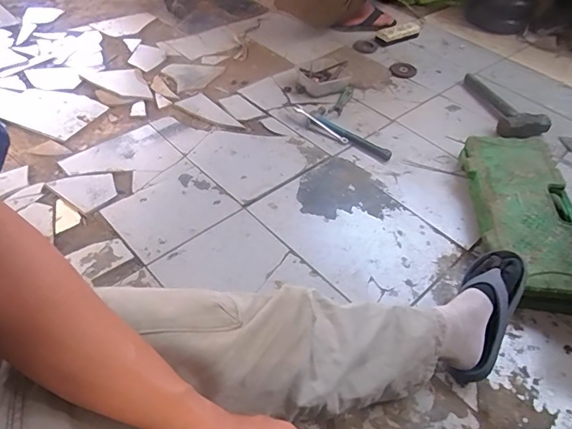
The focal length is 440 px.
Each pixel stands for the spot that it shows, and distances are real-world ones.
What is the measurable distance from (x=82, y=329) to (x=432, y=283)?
2.445 ft

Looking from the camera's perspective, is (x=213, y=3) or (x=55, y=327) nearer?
(x=55, y=327)

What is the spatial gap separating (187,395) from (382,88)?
127.2 cm

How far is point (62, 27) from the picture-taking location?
4.900ft

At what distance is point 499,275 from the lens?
30.97 inches

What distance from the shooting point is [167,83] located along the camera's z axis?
4.351ft

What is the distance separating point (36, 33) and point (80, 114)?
51.1 centimetres

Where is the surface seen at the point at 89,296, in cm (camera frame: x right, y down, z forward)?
(-14.4, 6.0, 32.0)

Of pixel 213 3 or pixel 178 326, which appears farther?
pixel 213 3

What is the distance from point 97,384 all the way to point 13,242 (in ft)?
0.392

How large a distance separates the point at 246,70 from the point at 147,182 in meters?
0.616

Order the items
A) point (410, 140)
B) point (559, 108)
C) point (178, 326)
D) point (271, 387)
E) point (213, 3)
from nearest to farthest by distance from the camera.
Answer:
point (178, 326), point (271, 387), point (410, 140), point (559, 108), point (213, 3)

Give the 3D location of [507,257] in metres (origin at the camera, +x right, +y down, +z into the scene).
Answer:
(0.398, 0.078, 0.798)

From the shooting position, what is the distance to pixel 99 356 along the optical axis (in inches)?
12.45

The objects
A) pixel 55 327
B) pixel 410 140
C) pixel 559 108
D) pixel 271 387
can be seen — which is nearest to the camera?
pixel 55 327

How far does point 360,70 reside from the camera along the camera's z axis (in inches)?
58.28

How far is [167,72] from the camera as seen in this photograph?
1378 millimetres

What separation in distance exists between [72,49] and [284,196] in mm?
932

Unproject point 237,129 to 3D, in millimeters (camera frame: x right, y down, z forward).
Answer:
(-134, -235, 1204)

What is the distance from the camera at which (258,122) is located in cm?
125.0

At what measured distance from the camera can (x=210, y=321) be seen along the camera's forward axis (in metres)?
0.425

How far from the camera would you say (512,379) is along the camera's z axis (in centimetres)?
77.2
